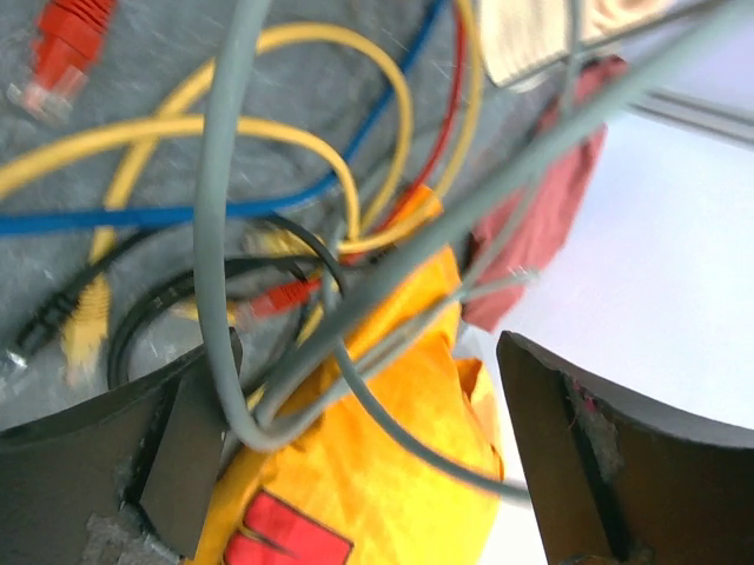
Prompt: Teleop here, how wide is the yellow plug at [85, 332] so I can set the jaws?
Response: 1.7 centimeters

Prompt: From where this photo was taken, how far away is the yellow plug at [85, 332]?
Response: 18.5 centimeters

